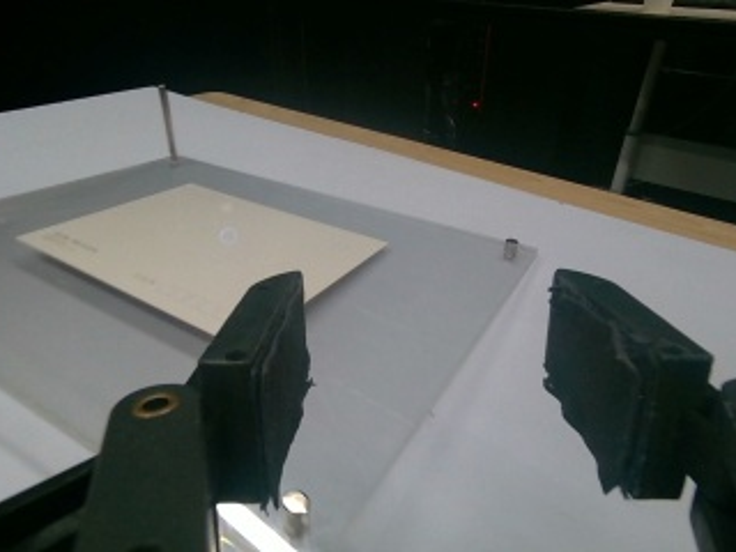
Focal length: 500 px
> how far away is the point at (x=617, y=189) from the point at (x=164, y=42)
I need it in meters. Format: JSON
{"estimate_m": 1.44}
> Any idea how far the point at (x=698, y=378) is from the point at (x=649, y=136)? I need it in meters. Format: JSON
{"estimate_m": 1.80}
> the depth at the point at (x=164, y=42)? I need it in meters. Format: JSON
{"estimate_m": 1.26}
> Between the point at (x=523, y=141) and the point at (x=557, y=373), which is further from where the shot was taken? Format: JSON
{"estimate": "point at (x=523, y=141)"}
